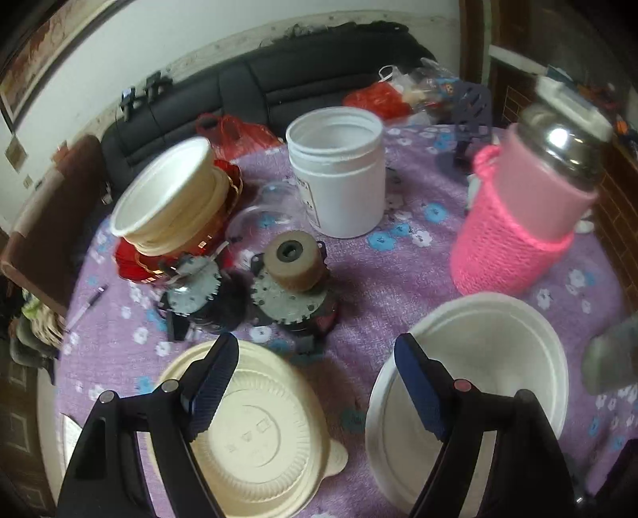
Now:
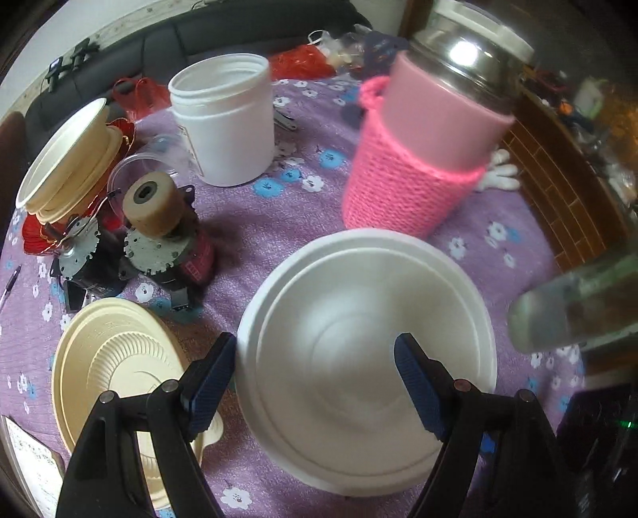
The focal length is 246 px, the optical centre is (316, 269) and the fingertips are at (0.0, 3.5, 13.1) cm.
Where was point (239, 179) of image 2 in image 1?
[355, 233]
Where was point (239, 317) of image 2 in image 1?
[359, 363]
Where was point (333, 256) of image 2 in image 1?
[456, 318]
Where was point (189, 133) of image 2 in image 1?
[311, 188]
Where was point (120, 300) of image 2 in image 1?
[247, 343]
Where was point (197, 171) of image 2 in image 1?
[314, 222]
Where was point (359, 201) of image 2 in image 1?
[471, 262]
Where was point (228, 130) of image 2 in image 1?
[350, 189]
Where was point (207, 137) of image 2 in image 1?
[329, 193]
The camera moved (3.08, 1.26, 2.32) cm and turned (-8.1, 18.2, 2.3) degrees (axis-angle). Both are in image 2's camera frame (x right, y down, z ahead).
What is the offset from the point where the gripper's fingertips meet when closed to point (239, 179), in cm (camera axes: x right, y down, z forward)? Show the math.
In image 1: (355, 233)
Lens distortion: too large to triangulate
Depth by eye ≈ 20.1 cm
Right of the camera ≈ -6.9 cm
Down from the camera ≈ -8.0 cm
From the fingertips = (right, down, depth) - fingertips = (-6.9, -8.0, 20.1) - (0.0, 3.5, 13.1) = (-6.9, -11.5, 7.0) cm
Between the fingers? no
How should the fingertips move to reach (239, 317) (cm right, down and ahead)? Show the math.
In image 1: (359, 363)
Lens distortion: too large to triangulate
Depth by eye ≈ 16.5 cm
Right of the camera ≈ -5.5 cm
Down from the camera ≈ 3.4 cm
From the fingertips = (right, down, depth) - fingertips = (-5.5, 3.4, 16.5) - (0.0, 3.5, 13.1) = (-5.5, -0.1, 3.4) cm
Between the fingers? no
